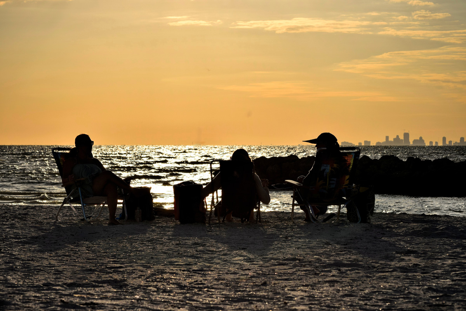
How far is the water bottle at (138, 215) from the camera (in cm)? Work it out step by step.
Endpoints: (138, 206), (138, 221)
Actual size ≈ 25.8 cm
Size in pixels = 221 - 206 = 15 px
Focal length ≈ 840 px
Depth = focal length × actual size / size in pixels = 840 × 25.8 / 15 = 1444.8 cm
